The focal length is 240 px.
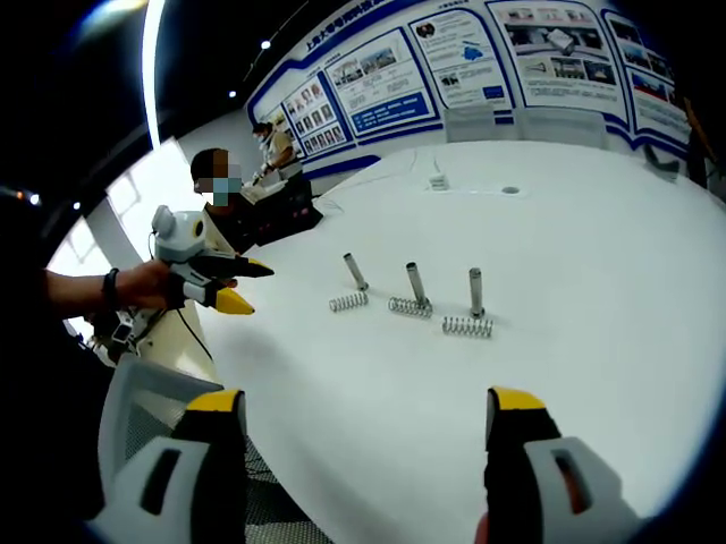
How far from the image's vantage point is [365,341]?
0.860ft

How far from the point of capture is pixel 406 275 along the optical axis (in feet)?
1.064

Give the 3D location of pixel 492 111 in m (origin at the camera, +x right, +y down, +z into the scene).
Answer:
(0.975, -1.314, 1.311)

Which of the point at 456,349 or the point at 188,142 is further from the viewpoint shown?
the point at 188,142

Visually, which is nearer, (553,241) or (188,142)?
(553,241)

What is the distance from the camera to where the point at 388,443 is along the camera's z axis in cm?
16.4

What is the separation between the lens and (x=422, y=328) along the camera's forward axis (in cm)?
24.8

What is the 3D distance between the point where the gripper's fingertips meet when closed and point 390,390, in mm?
90

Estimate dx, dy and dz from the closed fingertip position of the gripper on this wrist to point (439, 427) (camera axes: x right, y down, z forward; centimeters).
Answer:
(5.5, 5.8, 3.5)

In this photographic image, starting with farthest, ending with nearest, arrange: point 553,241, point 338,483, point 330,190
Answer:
point 330,190 > point 553,241 > point 338,483

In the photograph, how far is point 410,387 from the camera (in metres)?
0.200

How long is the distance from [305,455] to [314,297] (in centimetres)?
23.7

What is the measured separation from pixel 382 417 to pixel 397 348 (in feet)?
0.249

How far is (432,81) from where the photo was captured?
1.530m

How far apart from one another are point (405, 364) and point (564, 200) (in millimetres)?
424

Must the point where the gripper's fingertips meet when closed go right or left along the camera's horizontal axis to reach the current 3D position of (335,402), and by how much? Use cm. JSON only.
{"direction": "left", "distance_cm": 3.6}

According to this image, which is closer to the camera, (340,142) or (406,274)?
(406,274)

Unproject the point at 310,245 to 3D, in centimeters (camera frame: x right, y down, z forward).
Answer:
(-13.1, -8.1, 53.2)

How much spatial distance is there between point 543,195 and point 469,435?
446mm

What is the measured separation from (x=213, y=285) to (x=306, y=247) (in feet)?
1.043

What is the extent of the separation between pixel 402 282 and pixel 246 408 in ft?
0.861

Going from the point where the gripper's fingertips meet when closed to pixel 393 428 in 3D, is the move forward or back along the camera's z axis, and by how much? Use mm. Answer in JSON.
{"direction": "forward", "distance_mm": 48}

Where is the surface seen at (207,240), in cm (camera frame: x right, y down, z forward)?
(-62.6, -15.6, 77.2)

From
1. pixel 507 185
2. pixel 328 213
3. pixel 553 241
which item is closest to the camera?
pixel 553 241

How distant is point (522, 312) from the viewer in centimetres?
20.9

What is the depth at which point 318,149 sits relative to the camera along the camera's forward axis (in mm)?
3105

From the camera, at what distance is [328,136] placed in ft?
9.228
